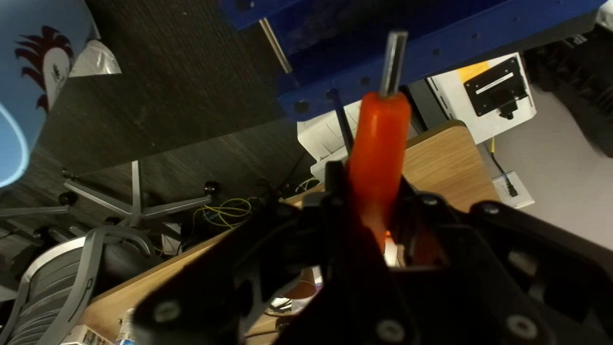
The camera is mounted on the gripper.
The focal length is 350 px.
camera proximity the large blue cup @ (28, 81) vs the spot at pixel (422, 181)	The large blue cup @ (28, 81)
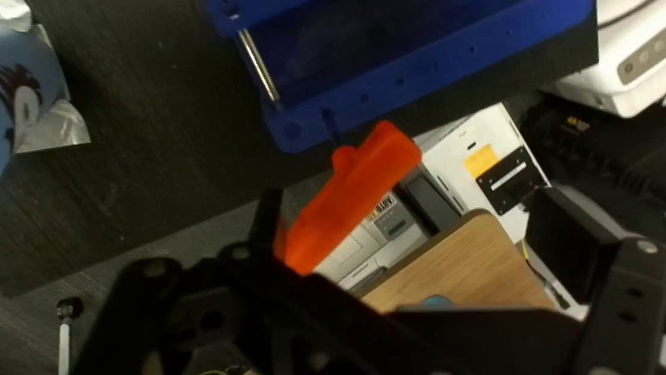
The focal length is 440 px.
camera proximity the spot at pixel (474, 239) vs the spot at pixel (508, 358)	The spot at pixel (508, 358)
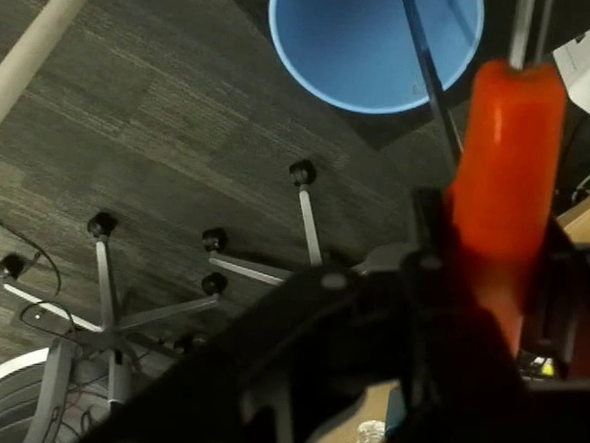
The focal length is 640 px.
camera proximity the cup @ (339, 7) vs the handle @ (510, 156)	The handle
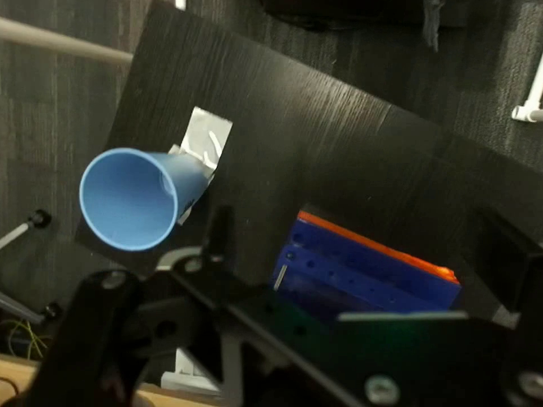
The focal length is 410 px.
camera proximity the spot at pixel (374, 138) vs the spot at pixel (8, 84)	The spot at pixel (374, 138)
